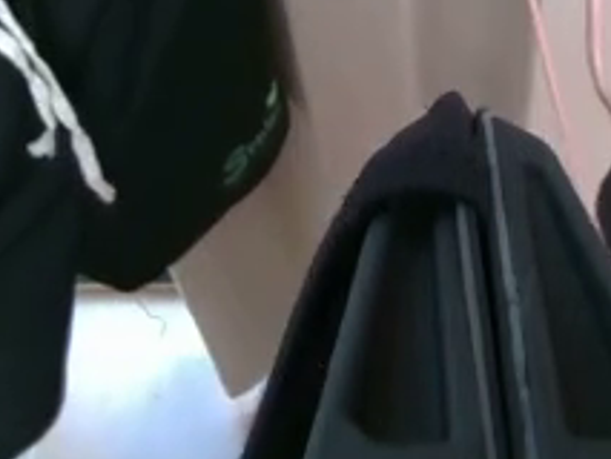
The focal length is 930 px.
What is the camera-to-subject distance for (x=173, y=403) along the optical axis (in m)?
1.424

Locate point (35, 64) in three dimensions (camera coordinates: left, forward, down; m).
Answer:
(0.152, 0.544, -0.095)

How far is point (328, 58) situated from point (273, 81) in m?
0.089

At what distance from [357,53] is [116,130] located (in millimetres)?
288

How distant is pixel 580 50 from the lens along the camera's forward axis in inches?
30.99

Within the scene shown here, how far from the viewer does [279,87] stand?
30.91 inches

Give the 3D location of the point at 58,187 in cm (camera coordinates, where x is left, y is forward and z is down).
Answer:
(16.0, 63.1, -2.8)

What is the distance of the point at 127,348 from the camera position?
4.881 feet

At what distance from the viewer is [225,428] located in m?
1.386

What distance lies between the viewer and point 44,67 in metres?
0.549

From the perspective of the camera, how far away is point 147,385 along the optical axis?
1446 millimetres

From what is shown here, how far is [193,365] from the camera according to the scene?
57.35 inches

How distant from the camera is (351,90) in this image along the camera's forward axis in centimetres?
88.9

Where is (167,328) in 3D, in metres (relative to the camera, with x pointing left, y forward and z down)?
(0.212, 1.504, 0.154)
